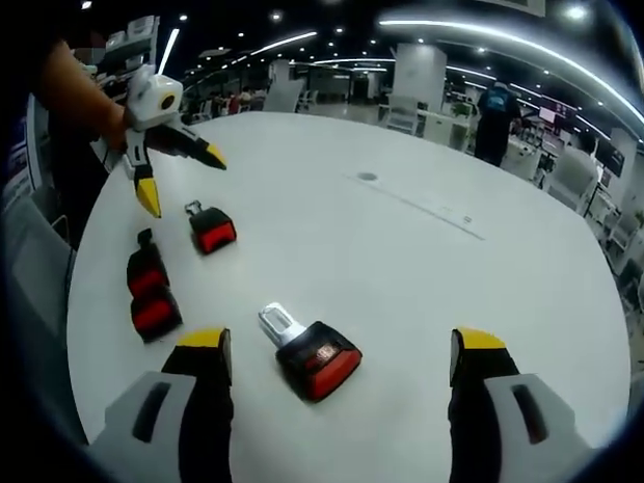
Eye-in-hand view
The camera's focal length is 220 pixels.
Find the depth of the point at x=321, y=383. Report lengths in mm. Reply in plain English.
Depth: 123 millimetres.

Find the depth of the point at x=365, y=356. Report lengths in mm. Reply in plain English.
Depth: 161 millimetres.

Find the depth of the point at x=493, y=196. Report lengths in mm. Reply in plain English.
Depth: 409 millimetres.

Find the depth of the point at x=233, y=332. Report lengths in mm. Reply in plain English.
Depth: 176 millimetres.

Find the depth of the point at x=253, y=191. Report lengths in mm. Reply in plain English.
Depth: 388 millimetres.

Find the depth of the point at x=221, y=69. Report lengths in mm. Reply in plain English.
Depth: 4470 millimetres.

the depth at the point at x=417, y=180? Report lengths in mm. Reply in plain English.
Its depth is about 441 millimetres.

Please compute the straight-line distance between the point at x=233, y=332 and the point at x=417, y=180. Report lengths in mm. Reply in plain English.
Around 450 millimetres, point to point.

